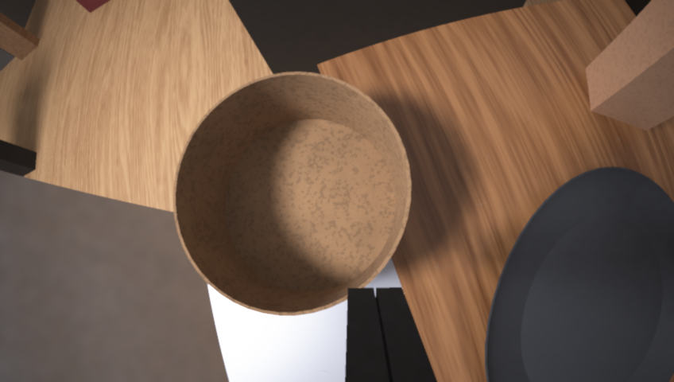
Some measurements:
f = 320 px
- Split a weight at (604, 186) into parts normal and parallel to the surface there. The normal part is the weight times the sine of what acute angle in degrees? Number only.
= 61
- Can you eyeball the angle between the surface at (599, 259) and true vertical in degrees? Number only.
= 90
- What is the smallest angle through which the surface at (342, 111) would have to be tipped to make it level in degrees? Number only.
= 87
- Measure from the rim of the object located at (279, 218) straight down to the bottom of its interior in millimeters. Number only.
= 61
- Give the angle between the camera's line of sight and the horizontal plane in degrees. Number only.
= 78
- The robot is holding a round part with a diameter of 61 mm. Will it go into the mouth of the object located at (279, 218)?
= yes
